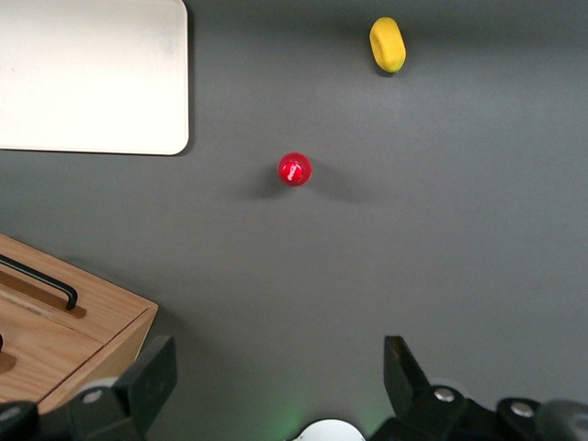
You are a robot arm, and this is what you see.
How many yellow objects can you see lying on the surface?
Just one
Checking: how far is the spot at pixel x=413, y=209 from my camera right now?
about 25.6 inches
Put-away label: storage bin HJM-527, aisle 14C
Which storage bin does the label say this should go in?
HJM-527
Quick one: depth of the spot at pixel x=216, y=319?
about 26.9 inches
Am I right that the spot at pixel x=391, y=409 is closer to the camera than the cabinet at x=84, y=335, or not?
no
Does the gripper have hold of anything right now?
No, nothing is held between its fingers.
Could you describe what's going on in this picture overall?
A plain grey surface is seen from above, with a small shiny red ball near the middle and a yellow, rounded elongated object near the top. A pale tray-like panel fills the upper left corner, and a wooden piece with black handles sits at the lower left. Black gripper parts reach in along the bottom edge.
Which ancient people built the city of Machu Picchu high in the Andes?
The Inca built Machu Picchu in the 15th century.
